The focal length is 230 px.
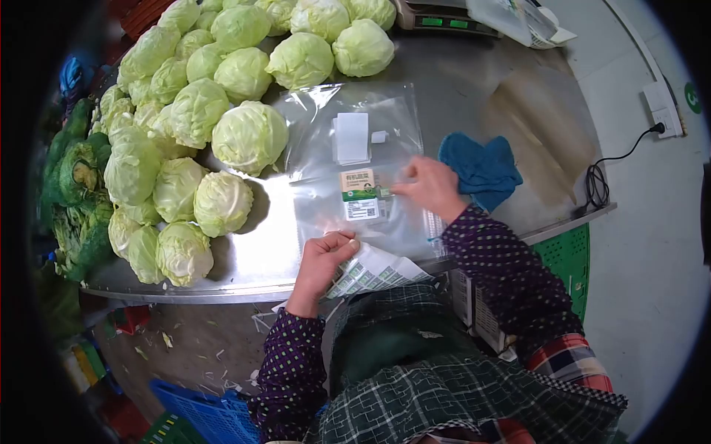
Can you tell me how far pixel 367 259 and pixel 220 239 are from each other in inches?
12.37

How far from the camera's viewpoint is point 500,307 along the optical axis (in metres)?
0.288

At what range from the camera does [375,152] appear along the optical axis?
1.673 ft

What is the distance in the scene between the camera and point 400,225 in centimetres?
41.5

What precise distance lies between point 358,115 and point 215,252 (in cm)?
40.0

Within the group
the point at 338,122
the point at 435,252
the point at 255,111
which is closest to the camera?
the point at 255,111

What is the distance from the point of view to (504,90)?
0.471 meters

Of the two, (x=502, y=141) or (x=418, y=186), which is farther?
(x=502, y=141)

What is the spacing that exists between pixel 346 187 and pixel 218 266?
32.8 centimetres

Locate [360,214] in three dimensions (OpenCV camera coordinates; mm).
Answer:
(-26, -1, 410)

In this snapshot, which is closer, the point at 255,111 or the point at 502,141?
the point at 255,111

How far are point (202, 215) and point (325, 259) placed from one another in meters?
0.227

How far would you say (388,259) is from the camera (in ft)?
1.200

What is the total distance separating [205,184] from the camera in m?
0.304

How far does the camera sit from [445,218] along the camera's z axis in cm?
34.1

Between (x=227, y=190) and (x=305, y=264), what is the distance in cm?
18.2

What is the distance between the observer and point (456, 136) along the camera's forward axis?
45.2 cm

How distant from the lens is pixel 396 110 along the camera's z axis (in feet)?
1.436

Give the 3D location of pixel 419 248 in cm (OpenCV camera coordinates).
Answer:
(8.5, 6.2, 42.0)

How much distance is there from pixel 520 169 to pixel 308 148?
19.68 inches

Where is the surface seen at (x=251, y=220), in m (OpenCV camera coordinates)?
(-0.252, 0.010, 0.418)

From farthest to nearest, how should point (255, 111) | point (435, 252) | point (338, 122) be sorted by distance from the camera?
1. point (435, 252)
2. point (338, 122)
3. point (255, 111)
